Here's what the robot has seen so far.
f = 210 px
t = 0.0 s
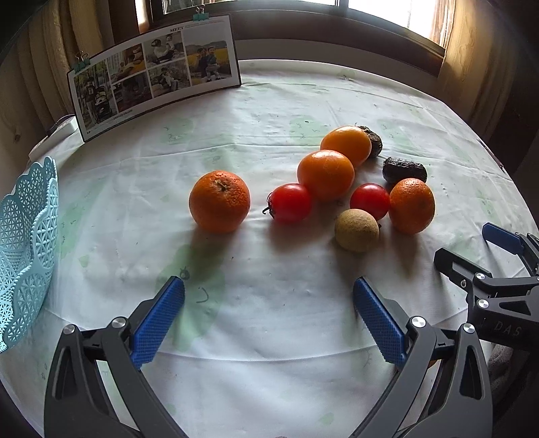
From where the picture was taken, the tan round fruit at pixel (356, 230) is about 11 cm away.
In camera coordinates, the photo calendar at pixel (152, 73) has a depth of 22 cm.
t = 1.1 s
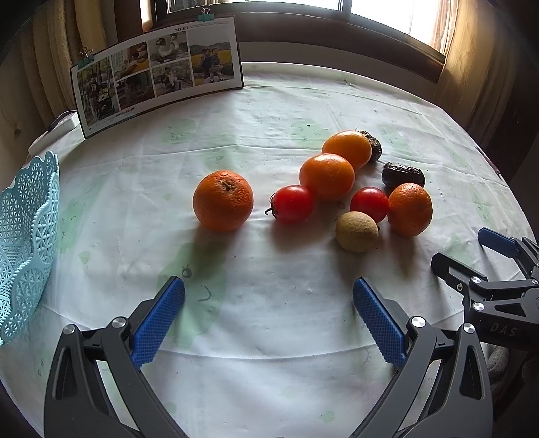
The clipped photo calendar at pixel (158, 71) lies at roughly 23 cm from the camera.
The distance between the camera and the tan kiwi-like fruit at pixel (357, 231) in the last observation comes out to 11 cm.
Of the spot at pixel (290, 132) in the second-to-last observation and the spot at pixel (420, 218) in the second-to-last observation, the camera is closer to the spot at pixel (420, 218) in the second-to-last observation.
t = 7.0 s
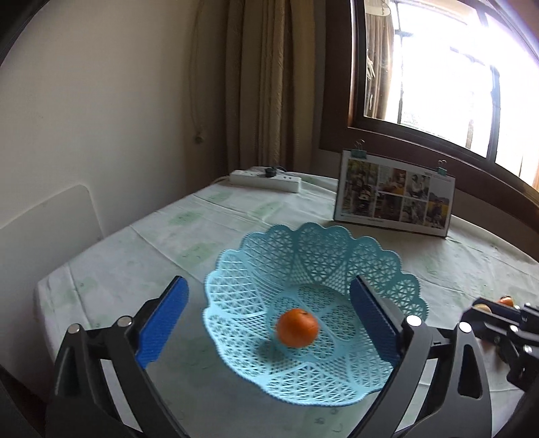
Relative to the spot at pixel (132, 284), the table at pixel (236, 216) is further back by 17 cm.
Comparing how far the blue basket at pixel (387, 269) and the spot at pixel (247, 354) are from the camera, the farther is the blue basket at pixel (387, 269).
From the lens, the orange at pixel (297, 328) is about 16 cm away.
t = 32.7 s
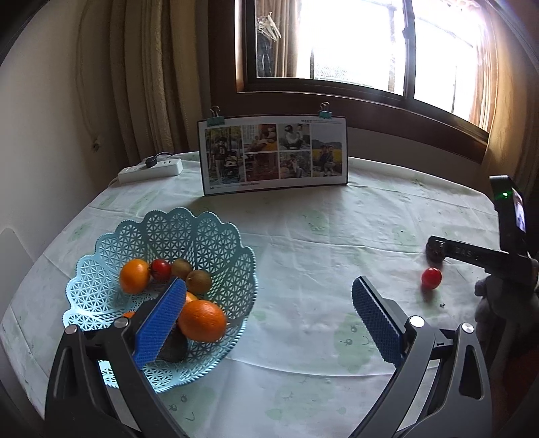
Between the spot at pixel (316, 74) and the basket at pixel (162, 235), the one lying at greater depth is the spot at pixel (316, 74).
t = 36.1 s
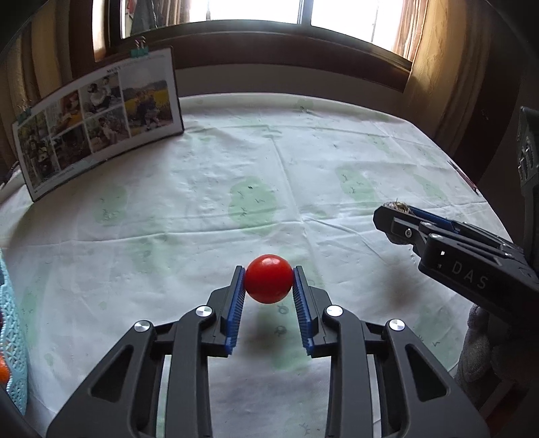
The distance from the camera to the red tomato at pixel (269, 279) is 11 cm.
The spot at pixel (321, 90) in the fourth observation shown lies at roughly 71 cm from the camera.
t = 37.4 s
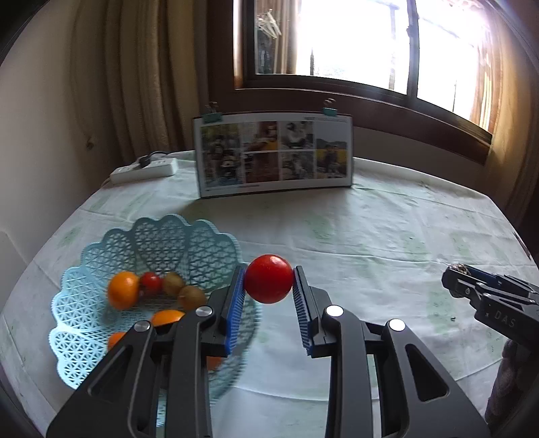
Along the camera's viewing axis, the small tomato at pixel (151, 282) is 18 cm out.
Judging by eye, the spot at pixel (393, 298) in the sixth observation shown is 19 cm from the camera.
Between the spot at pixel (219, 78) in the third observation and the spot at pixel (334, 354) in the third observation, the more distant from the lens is the spot at pixel (219, 78) in the third observation.
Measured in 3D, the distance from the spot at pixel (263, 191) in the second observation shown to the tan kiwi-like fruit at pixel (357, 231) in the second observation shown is 8 cm.
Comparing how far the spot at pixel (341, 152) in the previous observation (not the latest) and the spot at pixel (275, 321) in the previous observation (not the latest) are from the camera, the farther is the spot at pixel (341, 152) in the previous observation (not the latest).
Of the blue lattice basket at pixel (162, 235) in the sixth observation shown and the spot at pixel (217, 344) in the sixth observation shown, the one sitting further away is the blue lattice basket at pixel (162, 235) in the sixth observation shown.
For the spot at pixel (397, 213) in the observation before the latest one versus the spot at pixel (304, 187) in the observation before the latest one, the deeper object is the spot at pixel (304, 187) in the observation before the latest one.
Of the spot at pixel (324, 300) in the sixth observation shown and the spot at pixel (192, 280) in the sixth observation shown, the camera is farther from the spot at pixel (192, 280) in the sixth observation shown.
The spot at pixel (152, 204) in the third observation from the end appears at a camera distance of 36 cm.
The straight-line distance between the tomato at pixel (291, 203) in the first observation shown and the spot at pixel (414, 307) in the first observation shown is 11 cm.
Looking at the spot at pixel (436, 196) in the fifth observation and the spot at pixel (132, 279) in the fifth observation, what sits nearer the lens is the spot at pixel (132, 279) in the fifth observation.
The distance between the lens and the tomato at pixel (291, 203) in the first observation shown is 12 cm.
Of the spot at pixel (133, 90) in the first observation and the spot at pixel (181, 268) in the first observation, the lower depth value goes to the spot at pixel (181, 268) in the first observation.
